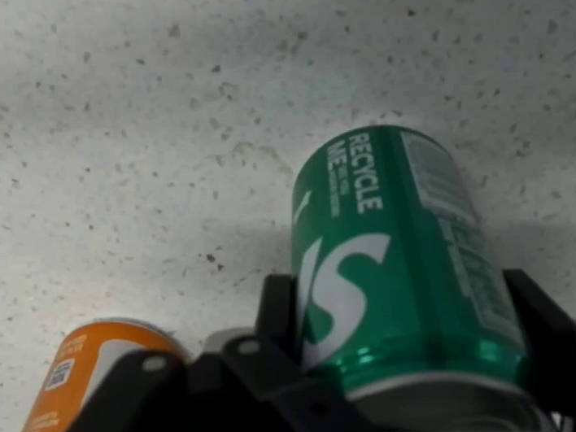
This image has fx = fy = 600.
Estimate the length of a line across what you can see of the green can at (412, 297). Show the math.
Actual span ≈ 5.1 cm
Opposite edges: (298, 335), (500, 268)
Span in the image = sqrt((500 - 298)^2 + (335 - 268)^2) = 213 px
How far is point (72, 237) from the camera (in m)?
0.22
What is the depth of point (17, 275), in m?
0.23
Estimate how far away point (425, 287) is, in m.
0.13
